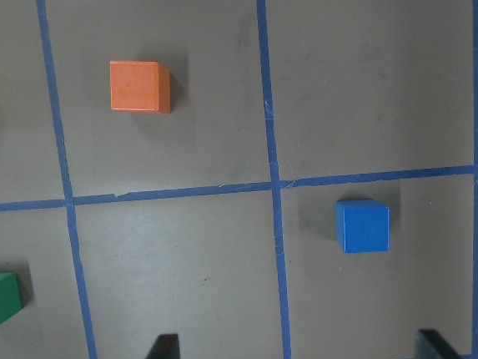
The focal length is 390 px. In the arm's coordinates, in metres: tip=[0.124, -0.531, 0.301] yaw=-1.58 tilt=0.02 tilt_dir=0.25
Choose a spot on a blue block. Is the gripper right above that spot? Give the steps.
Blue block: pixel (363, 220)
Spot straight below the gripper: (278, 225)
Gap right in the picture ≈ 0.089 m
Gap up in the picture ≈ 0.012 m
Picture right, in the arm's axes = (cos(yaw), sin(yaw)) = (cos(-1.58), sin(-1.58)) = (-0.009, -1.000)
Picture up, in the arm's axes = (-sin(yaw), cos(yaw)) = (1.000, -0.009)
Move = gap right · picture right + gap up · picture up = 0.089 · (-0.009, -1.000) + 0.012 · (1.000, -0.009) = (0.011, -0.089) m
Goal = tip + move = (0.124, -0.531) + (0.011, -0.089) = (0.135, -0.620) m
Length of the move = √(0.011² + (-0.089)²) = 0.090 m
Lined up (within 0.02 m)? 0.090 ≥ 0.02, so no
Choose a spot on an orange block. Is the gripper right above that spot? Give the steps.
Orange block: pixel (139, 83)
Spot straight below the gripper: (278, 225)
Gap right in the picture ≈ -0.139 m
Gap up in the picture ≈ 0.158 m
Picture right, in the arm's axes = (cos(yaw), sin(yaw)) = (cos(-1.58), sin(-1.58)) = (-0.009, -1.000)
Picture up, in the arm's axes = (-sin(yaw), cos(yaw)) = (1.000, -0.009)
Move = gap right · picture right + gap up · picture up = -0.139 · (-0.009, -1.000) + 0.158 · (1.000, -0.009) = (0.159, 0.138) m
Goal = tip + move = (0.124, -0.531) + (0.159, 0.138) = (0.283, -0.393) m
Length of the move = √(0.159² + 0.138²) = 0.211 m
Lined up (within 0.02 m)? 0.211 ≥ 0.02, so no
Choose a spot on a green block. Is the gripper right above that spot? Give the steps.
Green block: pixel (9, 304)
Spot straight below the gripper: (278, 225)
Gap right in the picture ≈ -0.324 m
Gap up in the picture ≈ -0.087 m
Picture right, in the arm's axes = (cos(yaw), sin(yaw)) = (cos(-1.58), sin(-1.58)) = (-0.009, -1.000)
Picture up, in the arm's axes = (-sin(yaw), cos(yaw)) = (1.000, -0.009)
Move = gap right · picture right + gap up · picture up = -0.324 · (-0.009, -1.000) + (-0.087) · (1.000, -0.009) = (-0.084, 0.325) m
Goal = tip + move = (0.124, -0.531) + (-0.084, 0.325) = (0.040, -0.206) m
Length of the move = √((-0.084)² + 0.325²) = 0.336 m
Lined up (within 0.02 m)? 0.336 ≥ 0.02, so no
